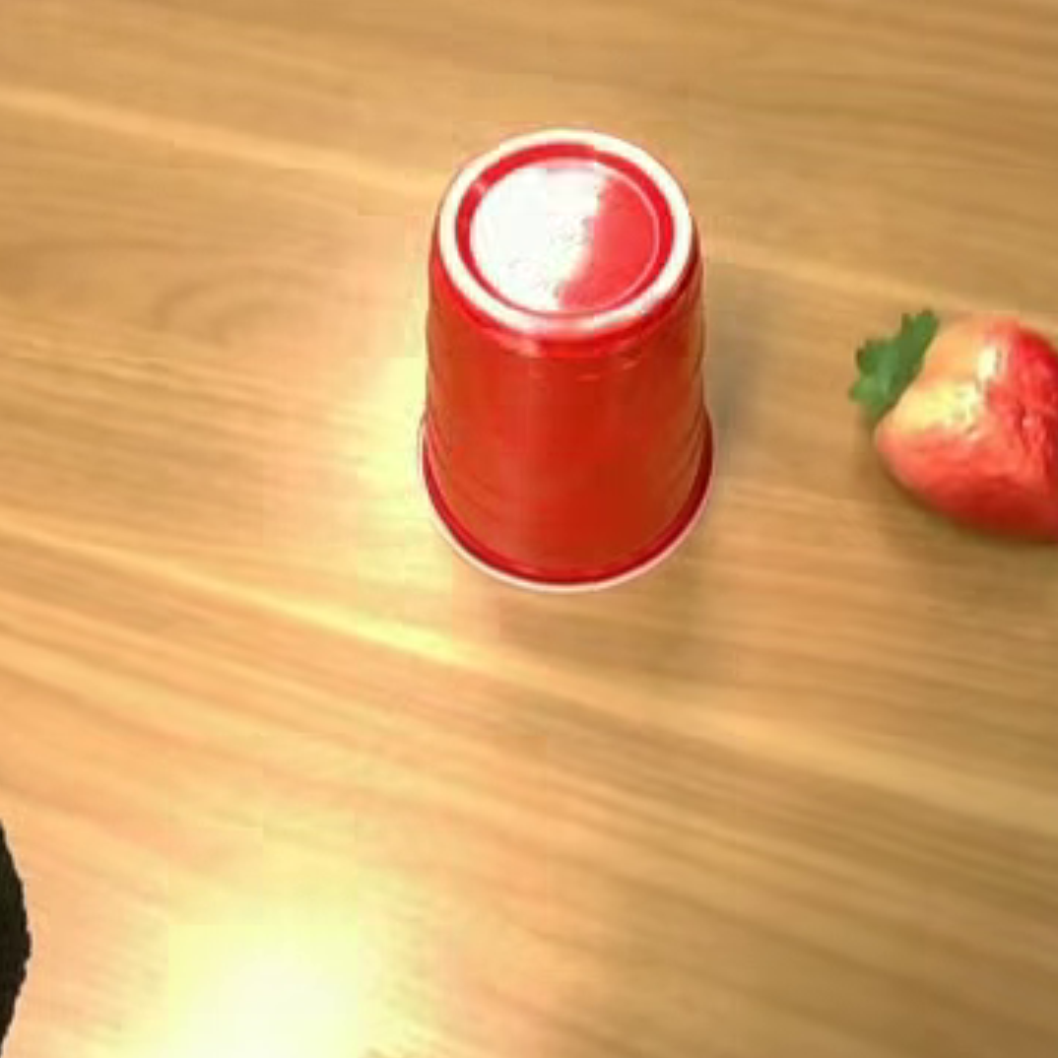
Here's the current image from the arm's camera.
If the strawberry at (982, 418) and the cup were swept rightward together in the camera's view, which of the strawberry at (982, 418) or the cup would be at the back, liable to be bumped from behind?
[A] the cup
[B] the strawberry
A
Rotate the picture 90 degrees clockwise. Does the strawberry at (982, 418) end up below or above the cup?
[A] below
[B] above
A
